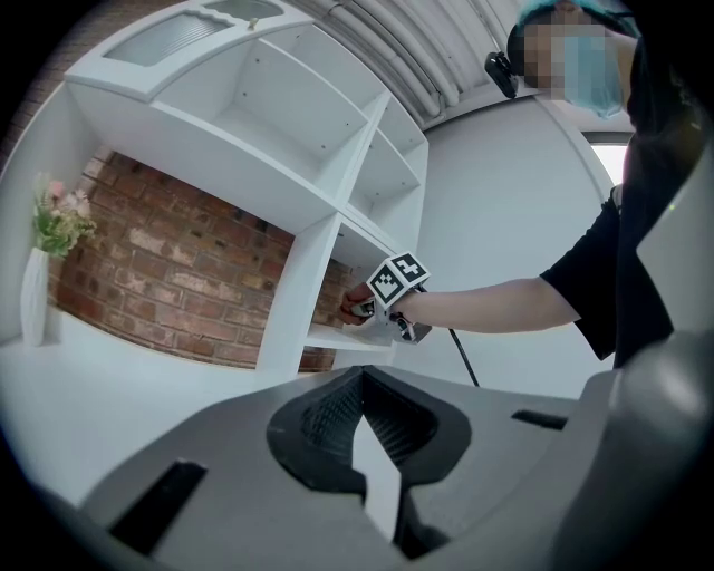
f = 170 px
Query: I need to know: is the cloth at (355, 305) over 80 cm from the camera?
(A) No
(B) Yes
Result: (A)
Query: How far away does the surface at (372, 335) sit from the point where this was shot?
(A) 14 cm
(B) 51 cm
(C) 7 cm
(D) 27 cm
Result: (B)
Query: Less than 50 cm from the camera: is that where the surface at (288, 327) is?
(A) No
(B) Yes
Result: (B)
